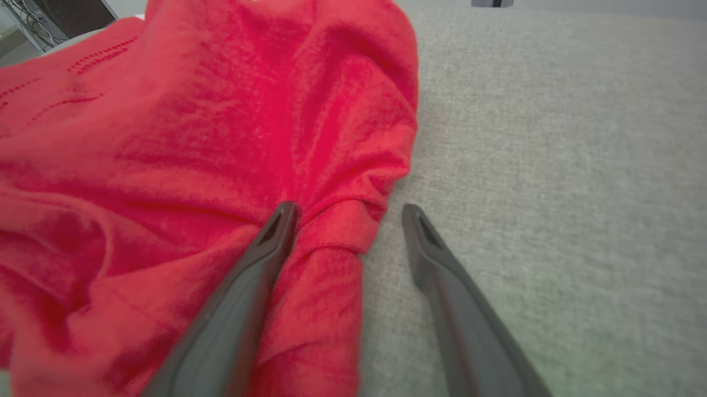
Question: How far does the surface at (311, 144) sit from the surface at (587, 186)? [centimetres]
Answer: Close to 10.5 cm.

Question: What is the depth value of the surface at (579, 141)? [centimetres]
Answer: It's 10.9 cm away.

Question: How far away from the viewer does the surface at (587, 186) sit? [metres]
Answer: I'd say 0.097 m.

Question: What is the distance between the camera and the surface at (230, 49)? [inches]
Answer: Close to 4.5 in.

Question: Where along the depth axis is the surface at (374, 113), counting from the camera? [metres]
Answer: About 0.102 m from the camera.

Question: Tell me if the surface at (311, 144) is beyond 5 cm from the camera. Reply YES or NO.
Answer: YES

